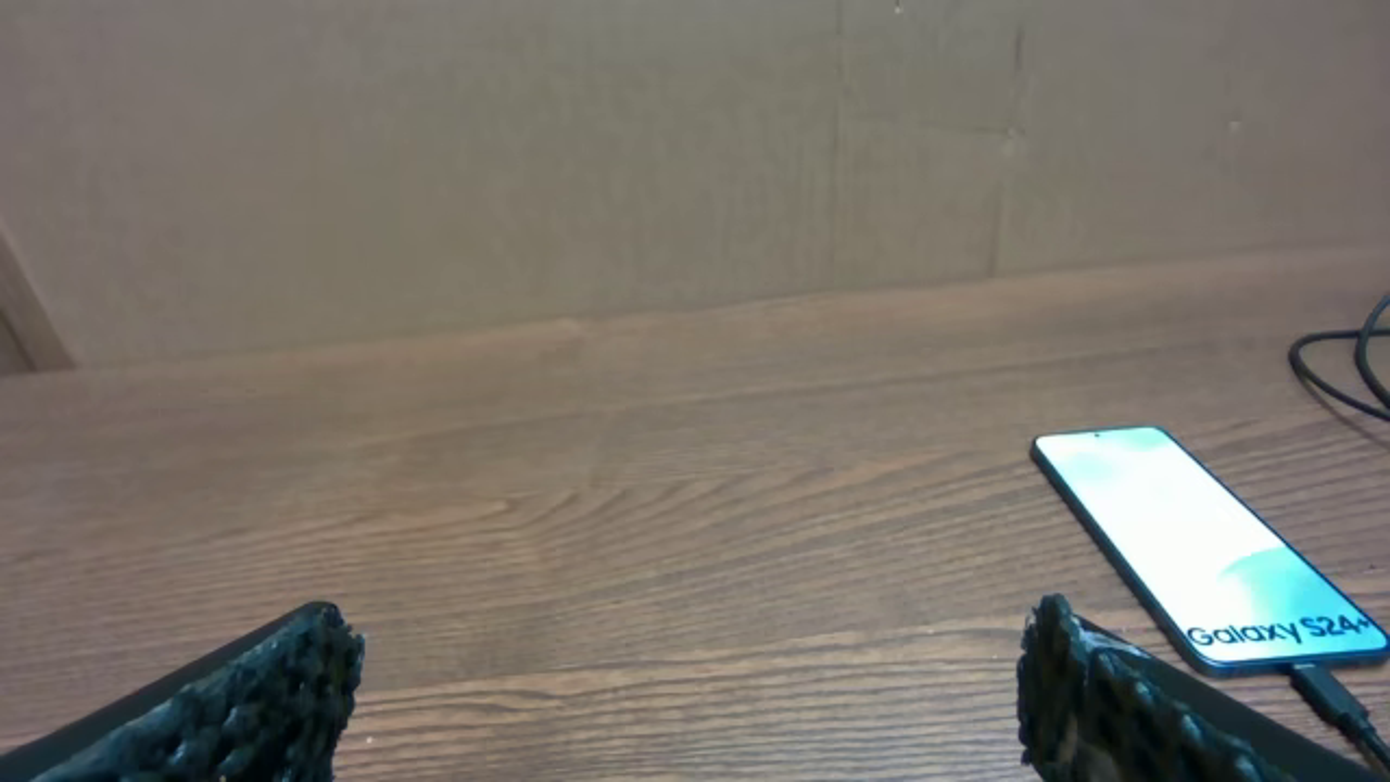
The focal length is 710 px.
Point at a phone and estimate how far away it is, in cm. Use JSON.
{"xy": [1252, 611], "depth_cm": 28.6}
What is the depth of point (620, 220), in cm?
59.1
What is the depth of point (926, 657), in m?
0.289
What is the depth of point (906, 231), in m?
0.614
